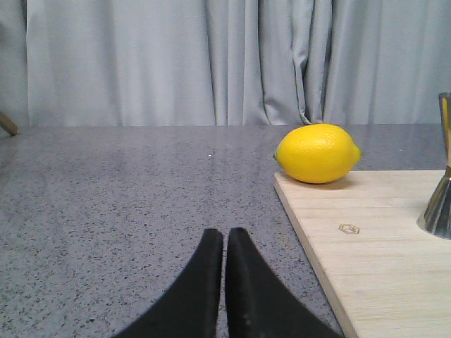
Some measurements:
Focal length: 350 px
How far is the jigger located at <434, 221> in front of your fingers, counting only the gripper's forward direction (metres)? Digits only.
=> 0.158
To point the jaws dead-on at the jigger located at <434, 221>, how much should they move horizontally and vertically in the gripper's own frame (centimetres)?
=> 17.9 to the right, 8.5 down
